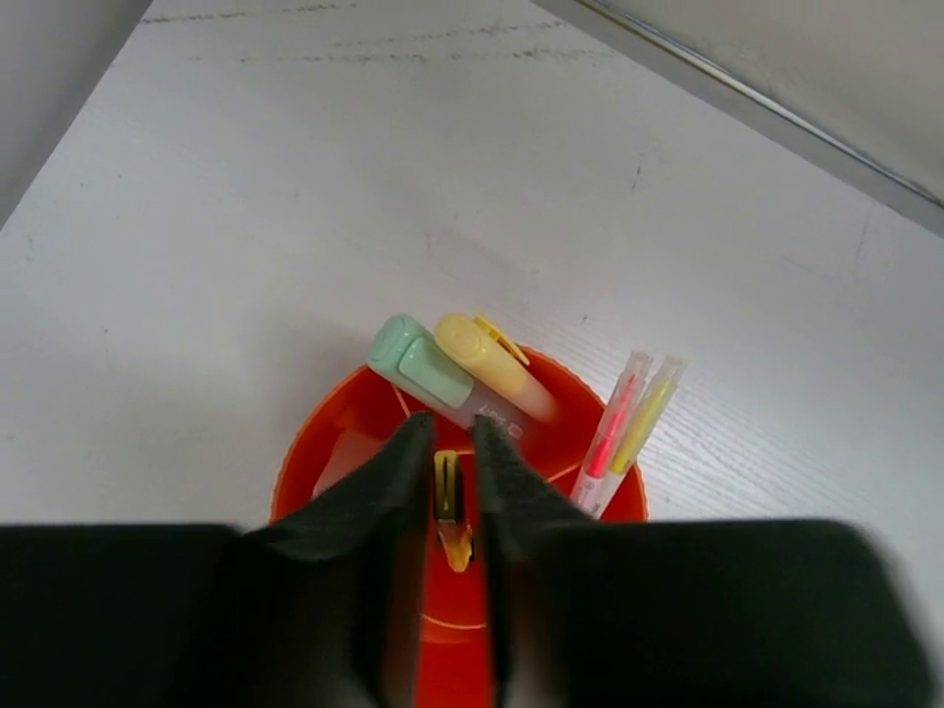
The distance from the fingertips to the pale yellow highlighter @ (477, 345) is 2 in.
